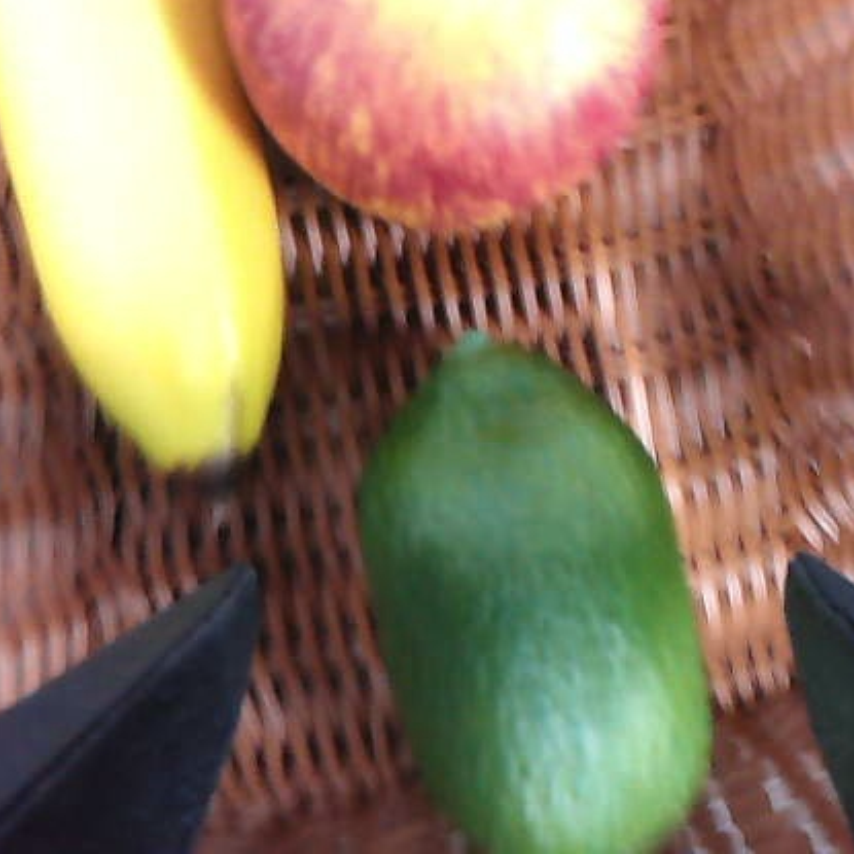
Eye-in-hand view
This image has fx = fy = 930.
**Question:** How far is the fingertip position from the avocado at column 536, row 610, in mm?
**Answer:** 12 mm

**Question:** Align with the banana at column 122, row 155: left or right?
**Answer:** Left

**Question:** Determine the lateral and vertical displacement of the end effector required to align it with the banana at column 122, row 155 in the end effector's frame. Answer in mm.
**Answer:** 64 mm to the left, then 50 mm up

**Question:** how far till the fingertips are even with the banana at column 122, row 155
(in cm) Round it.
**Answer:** 4 cm

